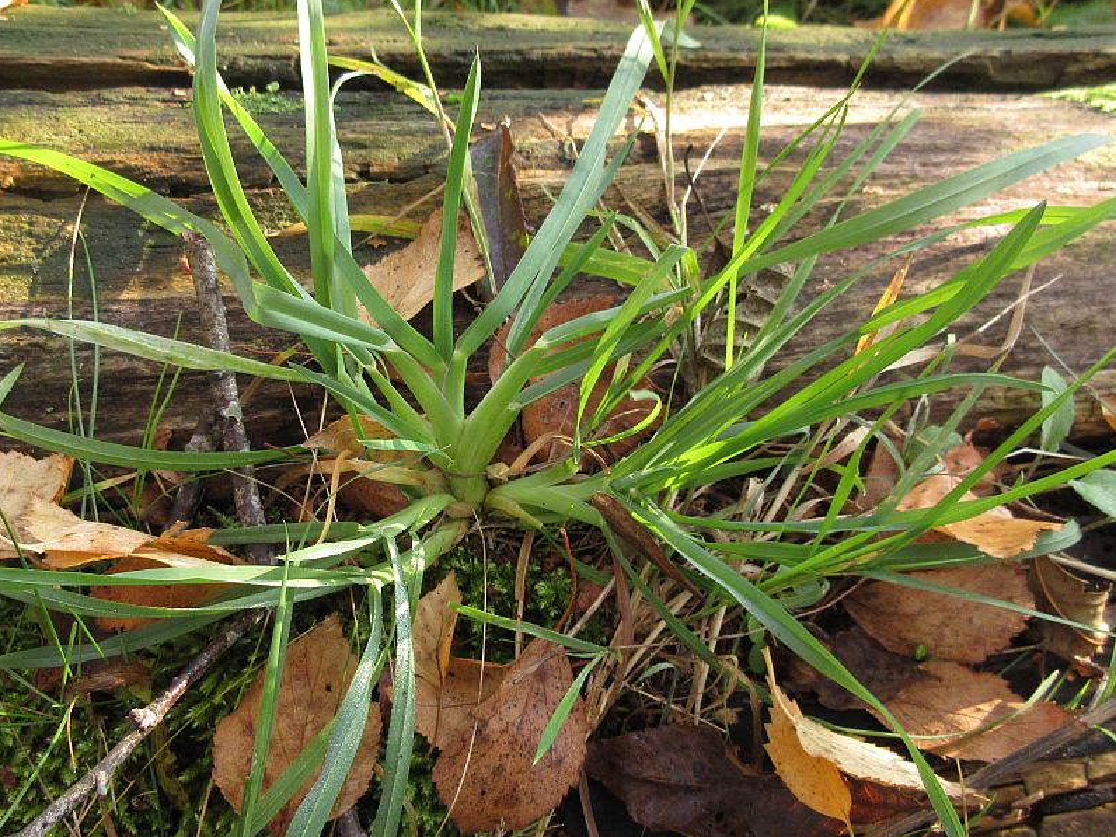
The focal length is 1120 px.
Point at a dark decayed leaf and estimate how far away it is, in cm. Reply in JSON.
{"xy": [705, 794], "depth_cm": 27.2}
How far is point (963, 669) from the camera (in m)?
0.288
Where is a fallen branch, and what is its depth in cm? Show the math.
Position in the image: (226, 384)
Opposite edges: (192, 233), (260, 562)
Size in pixels = √((260 - 192)² + (562 - 233)²) = 336 px
Real size ≈ 9.0 cm
Depth = focal length × real size / size in pixels = 1120 × 9.0 / 336 = 30.0 cm
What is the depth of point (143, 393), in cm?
31.3
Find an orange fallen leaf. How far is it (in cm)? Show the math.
Position in the image: (296, 722)
Opposite edges: (237, 809), (344, 628)
Size in pixels = √((344 - 237)² + (809 - 628)²) = 210 px
Real size ≈ 5.0 cm
Depth = focal length × real size / size in pixels = 1120 × 5.0 / 210 = 26.7 cm
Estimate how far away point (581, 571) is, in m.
0.292
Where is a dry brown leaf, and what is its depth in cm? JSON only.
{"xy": [41, 525], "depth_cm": 26.6}
